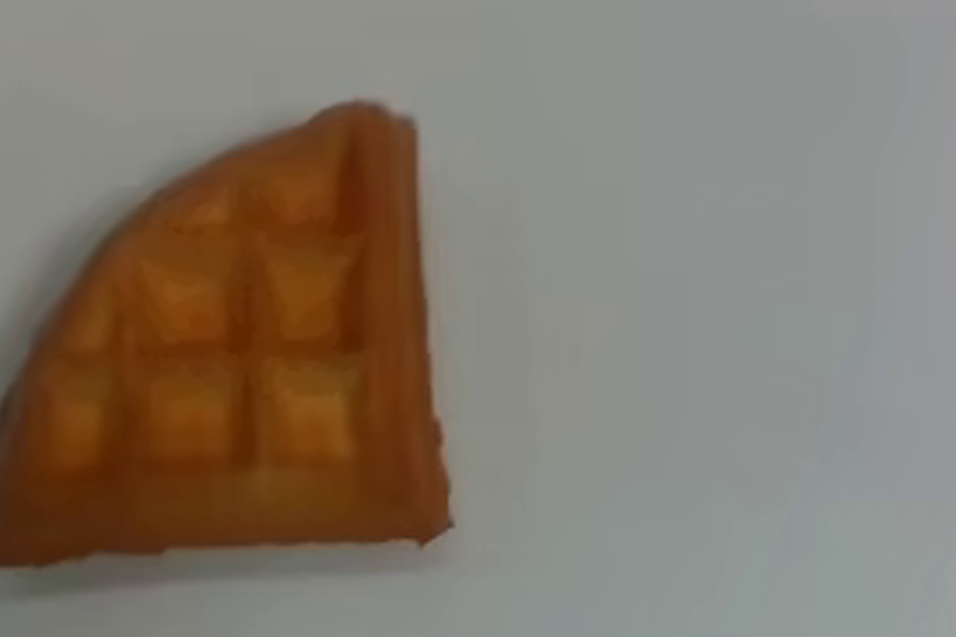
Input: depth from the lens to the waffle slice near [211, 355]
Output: 38.3cm
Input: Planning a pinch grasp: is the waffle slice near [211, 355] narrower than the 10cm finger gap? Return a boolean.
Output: true
